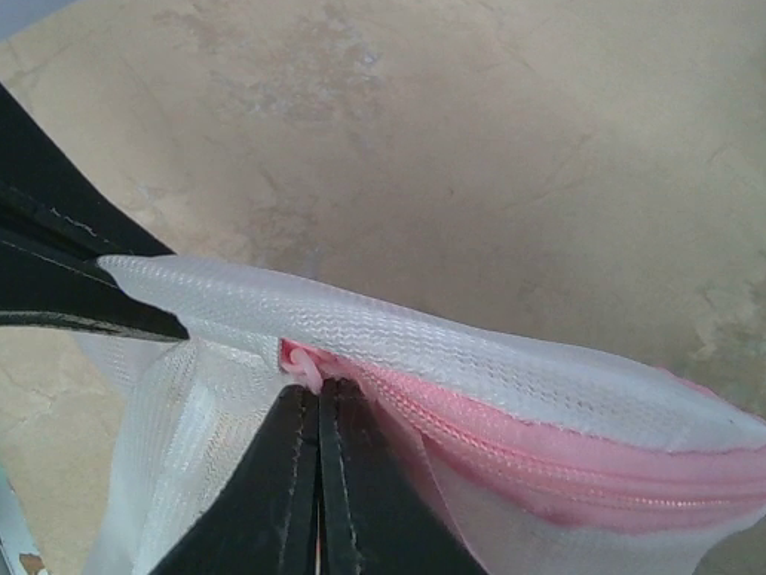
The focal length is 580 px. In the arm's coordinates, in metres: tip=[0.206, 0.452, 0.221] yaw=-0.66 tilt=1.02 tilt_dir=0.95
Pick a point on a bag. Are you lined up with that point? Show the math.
Bag: pixel (567, 459)
Spot straight below the gripper: (319, 417)
Error right in the picture ~ 0.044 m
Error up in the picture ~ -0.005 m
Picture right, in the arm's axes = (cos(yaw), sin(yaw)) = (cos(-0.66), sin(-0.66)) = (0.790, -0.613)
Picture up, in the arm's axes = (-sin(yaw), cos(yaw)) = (0.613, 0.790)
Move = error right * picture right + error up * picture up = 0.044 * (0.790, -0.613) + (-0.005) * (0.613, 0.790) = (0.032, -0.031) m
New position = tip + move = (0.206, 0.452) + (0.032, -0.031) = (0.238, 0.421) m
Length of the move = sqrt(0.032**2 + (-0.031)**2) = 0.045 m
Lined up (within 0.02 m)? 0.045 >= 0.02, so no
